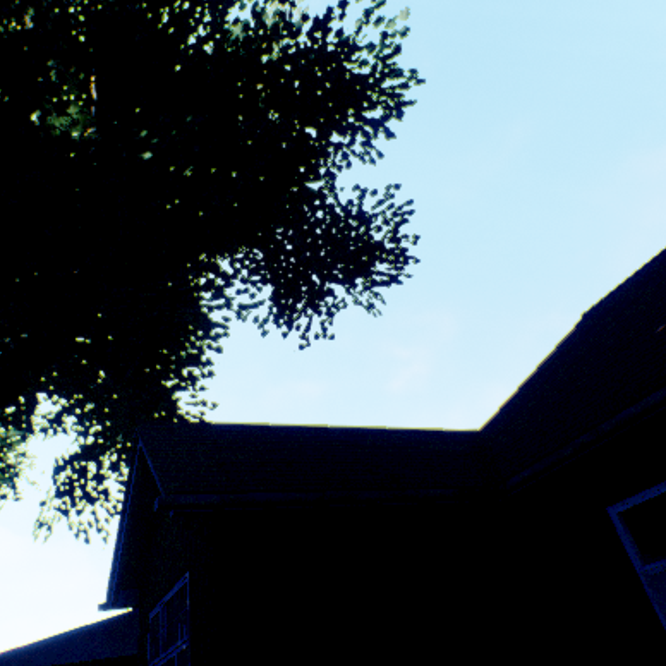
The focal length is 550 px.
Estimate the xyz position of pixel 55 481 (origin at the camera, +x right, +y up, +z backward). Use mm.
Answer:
(-10382, -5352, -20718)

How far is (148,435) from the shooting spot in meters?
9.75

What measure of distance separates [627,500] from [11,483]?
88.8 feet

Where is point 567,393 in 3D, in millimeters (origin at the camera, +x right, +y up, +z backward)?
(4120, -989, -10335)

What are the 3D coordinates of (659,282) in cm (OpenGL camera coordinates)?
(627, 107, -1102)

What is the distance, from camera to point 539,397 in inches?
463

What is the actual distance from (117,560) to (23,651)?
724 inches

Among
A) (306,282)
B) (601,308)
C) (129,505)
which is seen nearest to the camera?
(129,505)

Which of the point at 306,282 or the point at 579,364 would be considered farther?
the point at 306,282

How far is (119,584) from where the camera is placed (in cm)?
1108

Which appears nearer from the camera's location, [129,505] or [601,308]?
[129,505]

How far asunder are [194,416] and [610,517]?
575 inches

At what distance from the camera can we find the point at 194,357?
65.2 ft

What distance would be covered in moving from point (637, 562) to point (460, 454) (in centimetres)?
411

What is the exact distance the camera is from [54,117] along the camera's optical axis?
54.4ft

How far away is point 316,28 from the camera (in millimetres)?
13296

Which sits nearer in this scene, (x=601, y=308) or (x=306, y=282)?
(x=601, y=308)

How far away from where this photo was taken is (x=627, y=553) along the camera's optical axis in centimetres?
791

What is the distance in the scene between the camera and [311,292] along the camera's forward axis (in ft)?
54.2

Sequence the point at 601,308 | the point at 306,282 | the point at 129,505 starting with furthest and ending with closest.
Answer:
the point at 306,282 > the point at 601,308 > the point at 129,505

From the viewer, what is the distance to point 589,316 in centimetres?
1389

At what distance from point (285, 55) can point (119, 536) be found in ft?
40.8

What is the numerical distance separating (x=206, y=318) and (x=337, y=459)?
10559 mm
